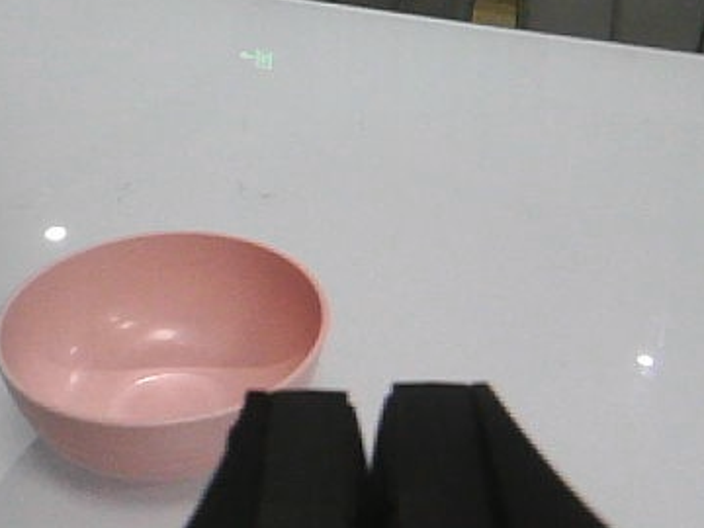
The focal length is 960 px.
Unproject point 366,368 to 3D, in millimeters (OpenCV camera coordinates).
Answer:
(7, 50, 468)

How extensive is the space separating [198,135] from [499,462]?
23.85 inches

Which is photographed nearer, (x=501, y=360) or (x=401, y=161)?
(x=501, y=360)

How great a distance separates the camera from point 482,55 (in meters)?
0.834

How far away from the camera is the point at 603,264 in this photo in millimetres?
554

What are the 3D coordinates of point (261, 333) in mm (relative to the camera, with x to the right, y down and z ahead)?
(-42, 32, 446)

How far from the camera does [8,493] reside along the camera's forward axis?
0.394m

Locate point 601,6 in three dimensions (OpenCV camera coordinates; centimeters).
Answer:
(31.5, -32.5, 120.3)

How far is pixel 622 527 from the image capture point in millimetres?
392

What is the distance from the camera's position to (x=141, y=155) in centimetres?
65.1

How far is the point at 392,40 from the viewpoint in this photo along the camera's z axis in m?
0.861

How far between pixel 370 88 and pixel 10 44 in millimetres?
318

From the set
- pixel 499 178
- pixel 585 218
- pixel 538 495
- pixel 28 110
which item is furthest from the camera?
pixel 28 110

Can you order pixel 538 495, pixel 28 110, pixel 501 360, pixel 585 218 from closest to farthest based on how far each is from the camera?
pixel 538 495 < pixel 501 360 < pixel 585 218 < pixel 28 110

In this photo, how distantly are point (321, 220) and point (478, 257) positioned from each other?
9.9cm

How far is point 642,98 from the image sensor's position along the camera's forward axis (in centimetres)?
76.5

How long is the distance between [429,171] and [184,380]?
0.268 m

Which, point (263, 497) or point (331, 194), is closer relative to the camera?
point (263, 497)

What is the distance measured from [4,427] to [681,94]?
0.582 metres

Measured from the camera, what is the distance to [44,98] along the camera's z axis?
0.726 m

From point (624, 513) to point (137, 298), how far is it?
229 mm

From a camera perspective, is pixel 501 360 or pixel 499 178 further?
pixel 499 178

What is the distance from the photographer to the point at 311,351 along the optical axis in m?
0.422
